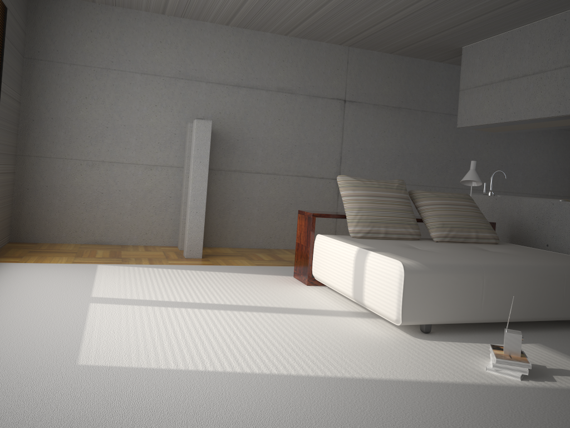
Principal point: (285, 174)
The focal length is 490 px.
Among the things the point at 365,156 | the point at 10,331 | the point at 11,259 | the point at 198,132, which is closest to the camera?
the point at 10,331

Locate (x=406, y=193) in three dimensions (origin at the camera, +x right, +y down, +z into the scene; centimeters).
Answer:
(125, 20, 510)

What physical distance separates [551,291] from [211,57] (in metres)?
5.08

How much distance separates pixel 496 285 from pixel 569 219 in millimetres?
2293

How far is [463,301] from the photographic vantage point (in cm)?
352

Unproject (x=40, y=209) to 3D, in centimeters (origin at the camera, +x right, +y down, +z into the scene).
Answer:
(-310, 44, 624)

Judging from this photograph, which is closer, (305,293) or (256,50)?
(305,293)

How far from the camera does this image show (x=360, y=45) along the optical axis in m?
7.48

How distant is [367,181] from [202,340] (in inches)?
101

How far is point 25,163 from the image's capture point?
20.3 ft

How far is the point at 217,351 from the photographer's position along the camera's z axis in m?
2.87

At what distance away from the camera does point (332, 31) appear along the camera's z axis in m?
6.90

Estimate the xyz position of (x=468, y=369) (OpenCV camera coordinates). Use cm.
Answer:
(107, 114, 287)

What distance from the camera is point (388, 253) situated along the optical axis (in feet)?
12.3

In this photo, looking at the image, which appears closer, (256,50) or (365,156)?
(256,50)

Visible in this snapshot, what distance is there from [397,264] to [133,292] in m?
2.17

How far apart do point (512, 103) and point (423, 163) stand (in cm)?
208

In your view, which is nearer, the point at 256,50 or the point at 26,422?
the point at 26,422

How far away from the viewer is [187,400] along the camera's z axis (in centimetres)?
222

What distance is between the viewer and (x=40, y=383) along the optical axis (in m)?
2.29

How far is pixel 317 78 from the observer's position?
24.4 feet

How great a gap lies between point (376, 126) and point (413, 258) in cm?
443

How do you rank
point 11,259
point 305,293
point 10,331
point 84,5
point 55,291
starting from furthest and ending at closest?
point 84,5
point 11,259
point 305,293
point 55,291
point 10,331
